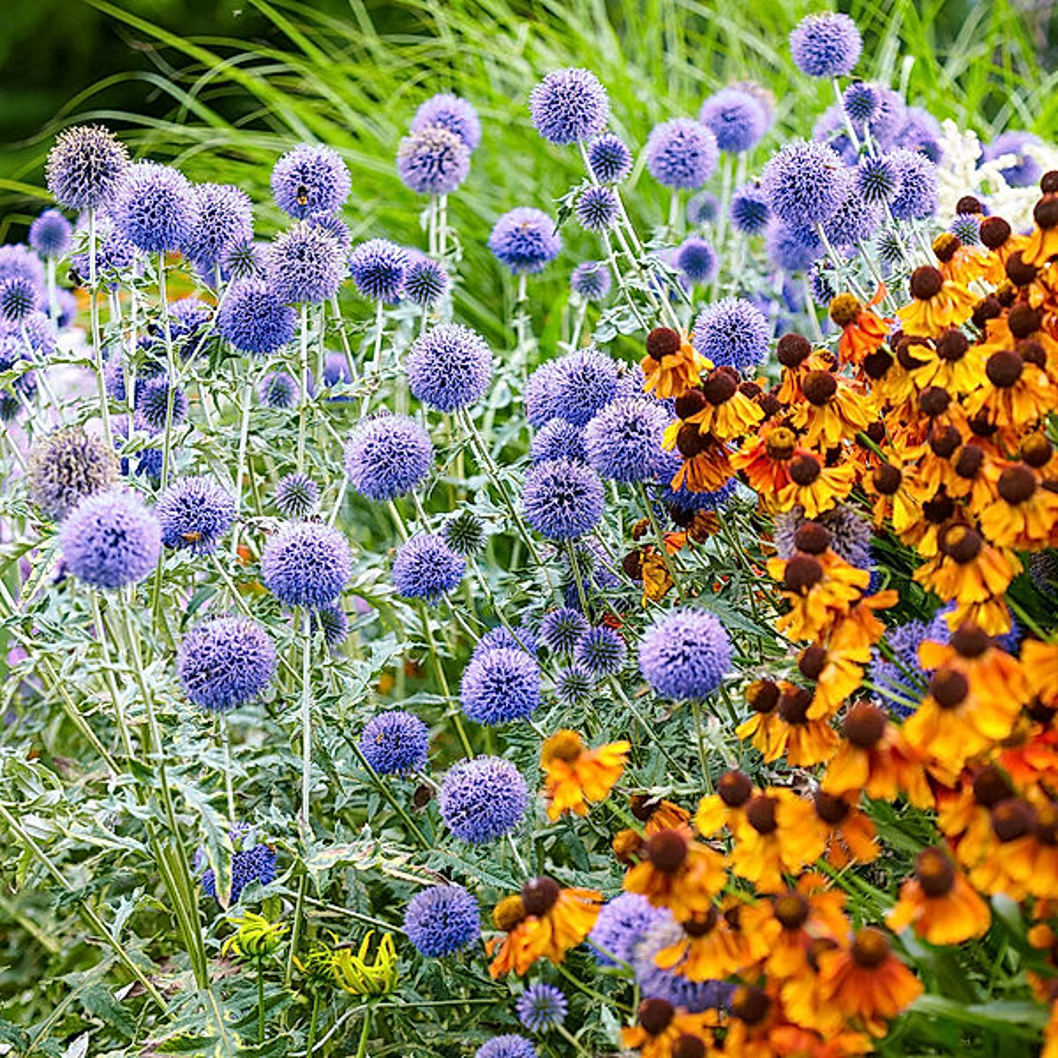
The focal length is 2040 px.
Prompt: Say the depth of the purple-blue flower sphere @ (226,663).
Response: 89.2 cm

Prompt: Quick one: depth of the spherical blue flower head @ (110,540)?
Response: 81.6 cm

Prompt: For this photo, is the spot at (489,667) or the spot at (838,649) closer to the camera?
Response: The spot at (838,649)

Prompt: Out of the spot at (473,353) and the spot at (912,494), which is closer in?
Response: The spot at (912,494)

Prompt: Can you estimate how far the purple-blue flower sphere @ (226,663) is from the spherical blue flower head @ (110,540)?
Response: 10.0 cm

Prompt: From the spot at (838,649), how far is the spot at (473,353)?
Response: 30.1 cm

